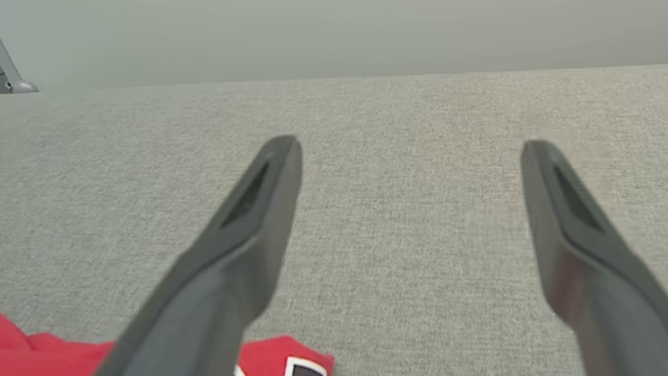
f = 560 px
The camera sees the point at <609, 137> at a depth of 13in.
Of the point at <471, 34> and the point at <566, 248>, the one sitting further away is the point at <471, 34>.
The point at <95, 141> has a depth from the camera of 17in.
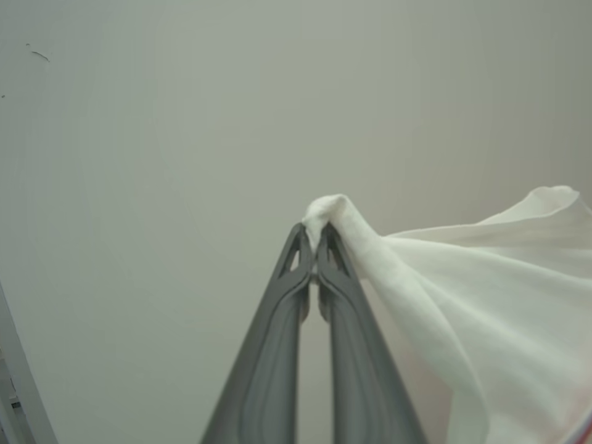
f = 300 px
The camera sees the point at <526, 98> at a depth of 14in.
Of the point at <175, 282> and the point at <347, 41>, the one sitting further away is the point at <175, 282>.
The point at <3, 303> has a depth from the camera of 12in.
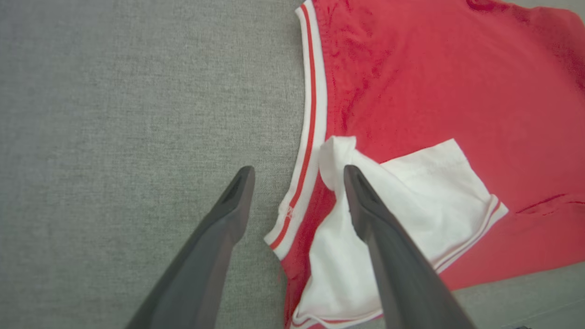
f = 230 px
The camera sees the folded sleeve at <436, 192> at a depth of 6in.
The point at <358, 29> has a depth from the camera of 7in.
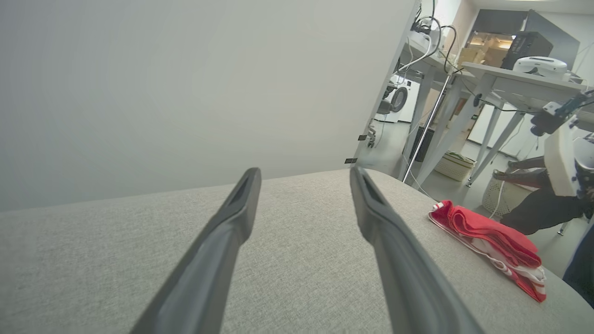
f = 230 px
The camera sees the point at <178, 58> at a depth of 16in.
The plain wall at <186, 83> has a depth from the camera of 17in.
